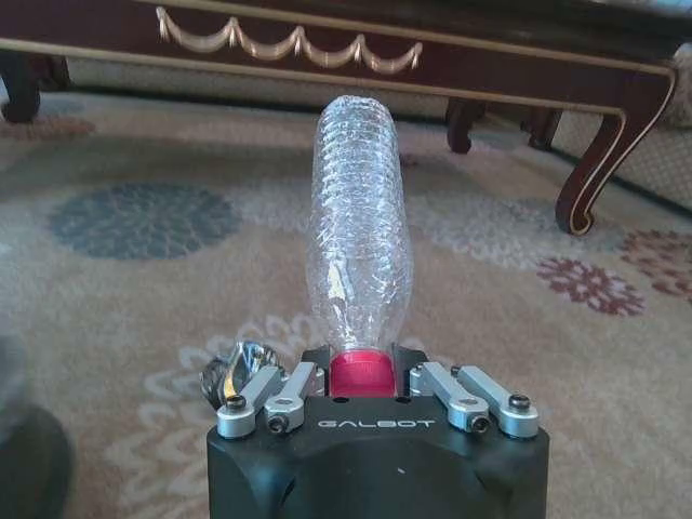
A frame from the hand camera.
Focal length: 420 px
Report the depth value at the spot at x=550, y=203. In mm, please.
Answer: 1275 millimetres.
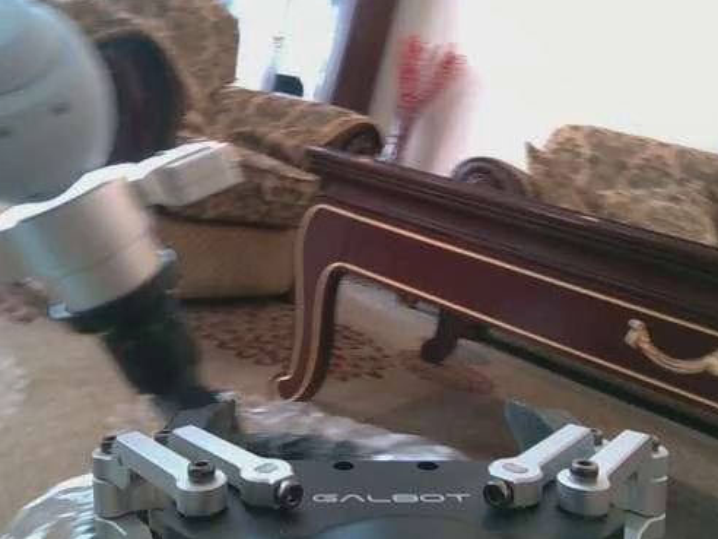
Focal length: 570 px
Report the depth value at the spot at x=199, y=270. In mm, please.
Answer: 1485 millimetres.
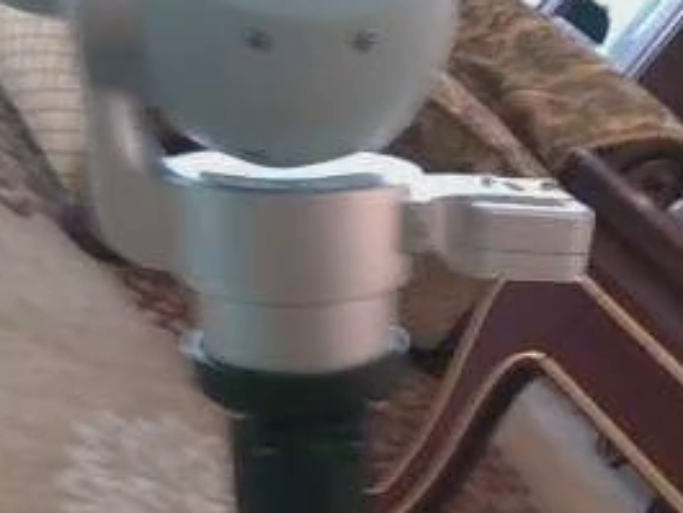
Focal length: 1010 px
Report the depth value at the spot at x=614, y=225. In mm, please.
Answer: 1037 millimetres.
